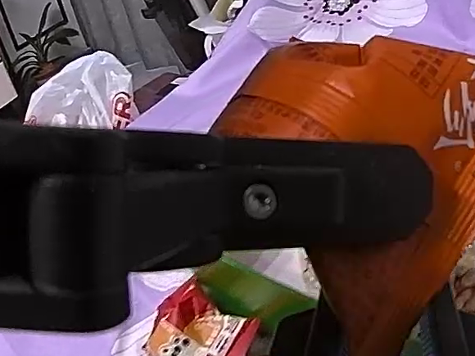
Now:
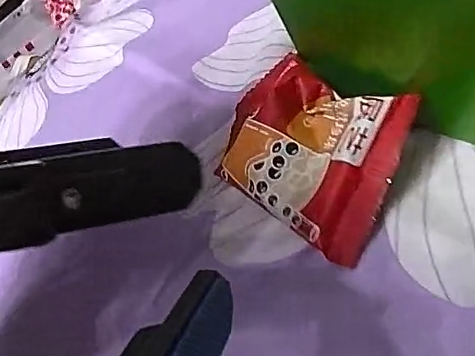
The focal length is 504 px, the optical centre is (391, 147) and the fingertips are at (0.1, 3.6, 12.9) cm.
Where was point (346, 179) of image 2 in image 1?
out of view
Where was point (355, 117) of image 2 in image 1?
[223, 328]
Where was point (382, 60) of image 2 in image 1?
[243, 295]
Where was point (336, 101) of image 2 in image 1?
[215, 315]
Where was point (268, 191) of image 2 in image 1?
out of view
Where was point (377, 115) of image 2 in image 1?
[235, 330]
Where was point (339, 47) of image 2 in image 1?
[218, 283]
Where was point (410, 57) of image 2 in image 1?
[258, 297]
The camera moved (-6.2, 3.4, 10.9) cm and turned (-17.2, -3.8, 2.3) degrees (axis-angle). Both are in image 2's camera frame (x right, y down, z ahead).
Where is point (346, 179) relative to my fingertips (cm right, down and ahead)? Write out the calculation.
Same point in image 1: out of view, so can't triangulate
Depth by eye ≈ 17.2 cm
Right of the camera = (x − centre x) × depth ÷ focal length = (346 − 391) × 17.2 ÷ 504 = -1.5 cm
Down from the camera = (y − centre y) × depth ÷ focal length = (179 − 147) × 17.2 ÷ 504 = 1.1 cm
From the fingertips = (right, down, depth) − fingertips = (-1.5, 1.1, 17.2) − (0.1, 3.6, 12.9) = (-1.6, -2.5, 4.3) cm
Between the fingers? no
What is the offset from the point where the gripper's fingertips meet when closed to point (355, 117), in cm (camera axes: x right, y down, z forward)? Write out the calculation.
Same point in image 1: (223, 328)
Lens distortion: too large to triangulate
Depth by eye ≈ 18.2 cm
Right of the camera = (x − centre x) × depth ÷ focal length = (355 − 391) × 18.2 ÷ 504 = -1.3 cm
Down from the camera = (y − centre y) × depth ÷ focal length = (117 − 147) × 18.2 ÷ 504 = -1.1 cm
From the fingertips = (right, down, depth) − fingertips = (-1.3, -1.1, 18.2) − (0.1, 3.6, 12.9) = (-1.4, -4.7, 5.3) cm
Between the fingers? no
